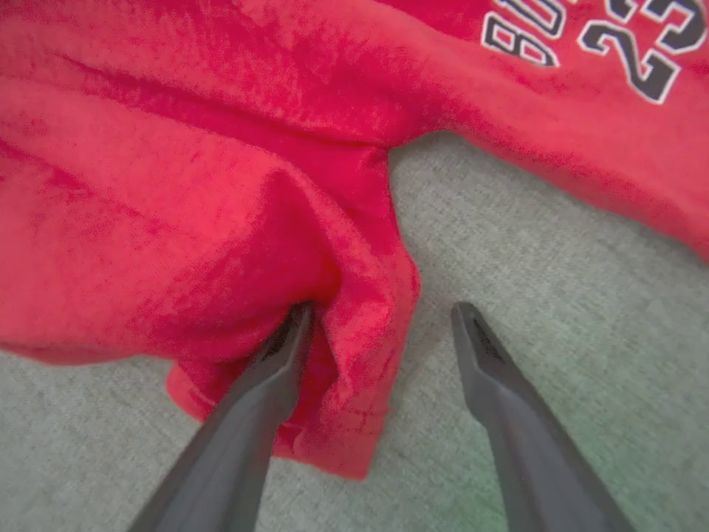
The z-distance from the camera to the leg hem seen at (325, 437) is nine centimetres.
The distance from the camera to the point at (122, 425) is eleven centimetres.
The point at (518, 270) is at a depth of ten centimetres.
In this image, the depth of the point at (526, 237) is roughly ten centimetres.
